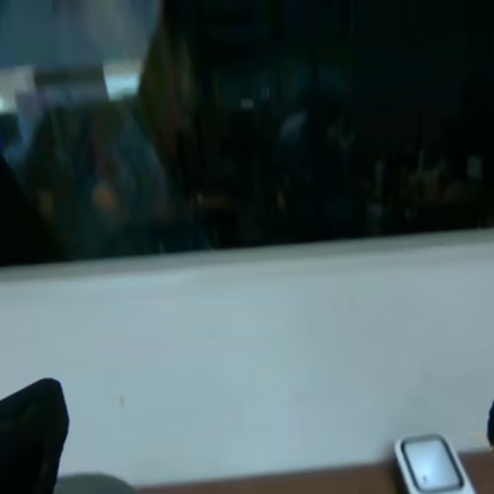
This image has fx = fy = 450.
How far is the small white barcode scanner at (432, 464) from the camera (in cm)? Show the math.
Physical size ≈ 9.0 cm
Edges: (398, 464), (461, 464)
Size in the image = 461 - 398 = 63 px
Depth = focal length × physical size / size in the image = 450 × 9.0 / 63 = 64.3 cm
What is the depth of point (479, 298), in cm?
67.2
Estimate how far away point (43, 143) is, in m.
0.600
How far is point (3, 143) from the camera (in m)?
0.596
